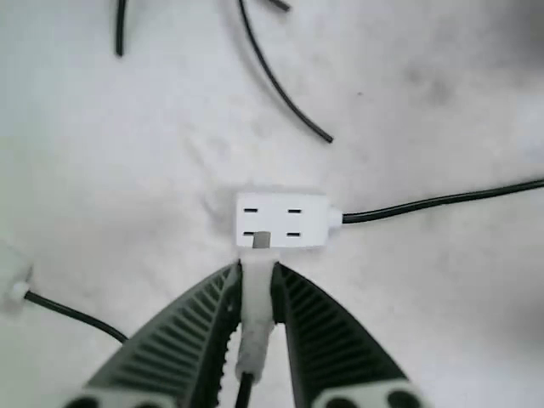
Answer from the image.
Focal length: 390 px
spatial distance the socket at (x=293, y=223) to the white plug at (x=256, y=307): 3.3 inches
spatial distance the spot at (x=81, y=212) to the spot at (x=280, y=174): 4.3 inches
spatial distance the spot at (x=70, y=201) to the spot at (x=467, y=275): 8.5 inches
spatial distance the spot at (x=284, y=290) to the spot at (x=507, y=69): 5.7 inches
